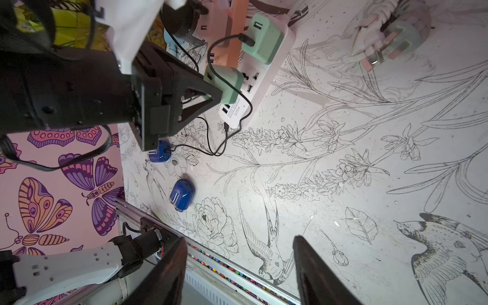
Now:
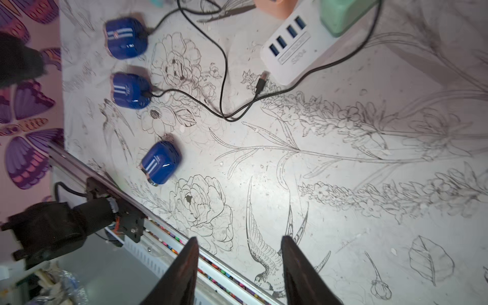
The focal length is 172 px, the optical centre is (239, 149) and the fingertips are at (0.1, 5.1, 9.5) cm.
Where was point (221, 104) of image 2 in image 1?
[209, 146]
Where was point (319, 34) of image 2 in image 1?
[243, 97]
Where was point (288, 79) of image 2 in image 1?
[235, 124]
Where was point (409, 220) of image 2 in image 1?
[336, 197]
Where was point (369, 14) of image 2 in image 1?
[271, 76]
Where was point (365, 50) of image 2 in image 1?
[276, 95]
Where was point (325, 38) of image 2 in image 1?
[246, 98]
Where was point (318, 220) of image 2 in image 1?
[284, 212]
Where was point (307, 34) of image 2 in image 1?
[238, 98]
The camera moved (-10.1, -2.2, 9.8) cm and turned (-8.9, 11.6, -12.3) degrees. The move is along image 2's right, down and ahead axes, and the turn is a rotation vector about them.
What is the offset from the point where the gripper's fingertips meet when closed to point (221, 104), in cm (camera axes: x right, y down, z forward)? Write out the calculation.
Match in image 1: (209, 146)
Lens distortion: small
With the camera's turn undone = (209, 146) rotated by (8.9, -11.6, 12.3) degrees = (175, 107)
Shift in x = 175 - 221 = -46 px
Pixels from centre = 175 - 239 = -64 px
Depth = (focal length × move right - pixels from centre × move ahead) / shift = (172 × (-10.1) - (-64) × 9.8) / (-46) = (-1737.2 - (-627.2)) / (-46) = -1110 / (-46) = 24.1 cm
Right of the camera ≈ -2.6 cm
Down from the camera ≈ -5.9 cm
Offset = (right, down, depth) - fingertips = (-2.6, -5.9, 24.1) - (0.1, 5.1, 9.5) = (-2.7, -11.0, 14.6) cm
Would the fingertips close on that exact spot? no
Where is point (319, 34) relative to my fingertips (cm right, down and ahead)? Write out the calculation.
Match in image 1: (243, 97)
Lens distortion: small
With the camera's turn undone = (243, 97) rotated by (8.9, -11.6, 12.3) degrees = (222, 64)
Shift in x = 222 - 319 = -97 px
Pixels from centre = 222 - 239 = -17 px
Depth = (focal length × move right - pixels from centre × move ahead) / shift = (172 × (-10.1) - (-17) × 9.8) / (-97) = (-1737.2 - (-166.6)) / (-97) = -1570.6 / (-97) = 16.2 cm
Right of the camera ≈ 7.6 cm
Down from the camera ≈ -10.2 cm
Offset = (right, down, depth) - fingertips = (7.6, -10.2, 16.2) - (0.1, 5.1, 9.5) = (7.5, -15.3, 6.7) cm
Would the fingertips close on that exact spot? no
